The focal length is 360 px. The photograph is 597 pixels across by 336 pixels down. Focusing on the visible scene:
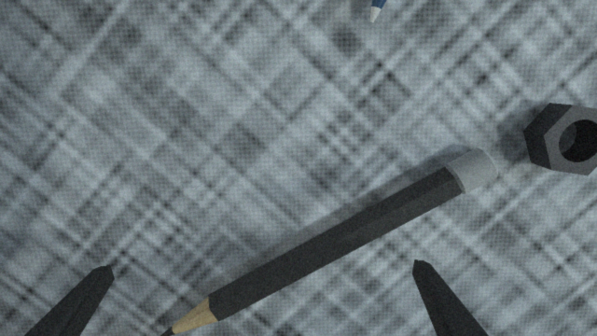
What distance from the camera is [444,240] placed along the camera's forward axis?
0.123 m

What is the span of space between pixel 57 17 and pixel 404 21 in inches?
4.01

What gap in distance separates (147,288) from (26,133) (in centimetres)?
6.4

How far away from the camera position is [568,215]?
4.75 inches

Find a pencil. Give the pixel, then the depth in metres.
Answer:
(343, 239), 0.112 metres

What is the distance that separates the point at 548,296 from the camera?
128 millimetres

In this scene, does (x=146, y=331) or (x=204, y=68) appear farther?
(x=146, y=331)

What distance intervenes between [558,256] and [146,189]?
141mm

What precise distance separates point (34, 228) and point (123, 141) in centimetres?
4.5

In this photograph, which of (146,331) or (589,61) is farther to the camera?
(146,331)

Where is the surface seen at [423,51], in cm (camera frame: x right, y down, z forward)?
(3.7, -3.5, 10.8)

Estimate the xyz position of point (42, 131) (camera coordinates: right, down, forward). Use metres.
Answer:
(-0.081, -0.012, 0.114)

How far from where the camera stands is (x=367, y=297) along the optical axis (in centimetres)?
12.8

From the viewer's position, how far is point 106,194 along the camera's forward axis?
119 millimetres

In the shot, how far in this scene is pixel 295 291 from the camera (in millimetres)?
128

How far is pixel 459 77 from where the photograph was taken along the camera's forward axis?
0.361 feet

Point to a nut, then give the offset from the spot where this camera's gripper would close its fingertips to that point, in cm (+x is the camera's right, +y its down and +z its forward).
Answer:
(549, 133), offset (8.2, -3.8, 0.4)

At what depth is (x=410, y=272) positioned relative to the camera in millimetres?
126
